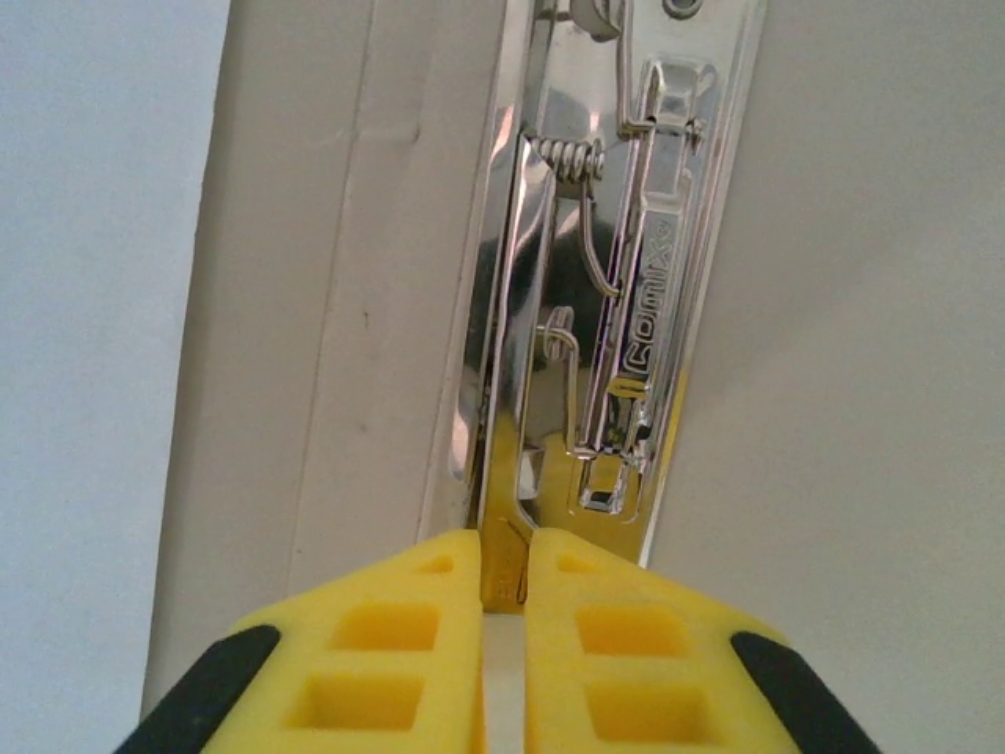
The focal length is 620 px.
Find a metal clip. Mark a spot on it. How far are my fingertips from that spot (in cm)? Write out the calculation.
Where the fingertips would meet: pixel (506, 566), depth ~ 9.5 cm
Metal clip: pixel (622, 93), depth ~ 9.2 cm
Ahead = object depth - fingertip depth = 9.2 - 9.5 = -0.3 cm
Right of the fingertips ~ 1.7 cm
Down from the fingertips ~ -7.2 cm
Straight-line distance = sqrt(ahead**2 + right**2 + down**2) = sqrt((-0.3)**2 + 1.7**2 + (-7.2)**2) = 7.4 cm
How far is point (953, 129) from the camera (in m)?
0.09
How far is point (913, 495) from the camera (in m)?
0.10
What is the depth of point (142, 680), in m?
0.10
